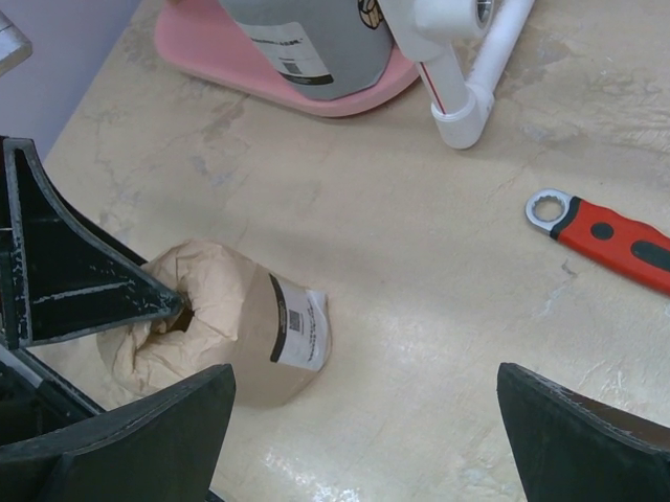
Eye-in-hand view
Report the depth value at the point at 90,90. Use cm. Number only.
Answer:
66.6
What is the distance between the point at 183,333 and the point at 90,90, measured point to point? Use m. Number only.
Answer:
0.537
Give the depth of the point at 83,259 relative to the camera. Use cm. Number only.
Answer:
25.0
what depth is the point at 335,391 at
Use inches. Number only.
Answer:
13.6
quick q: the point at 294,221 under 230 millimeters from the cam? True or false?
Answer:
False
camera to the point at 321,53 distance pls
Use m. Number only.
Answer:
0.356
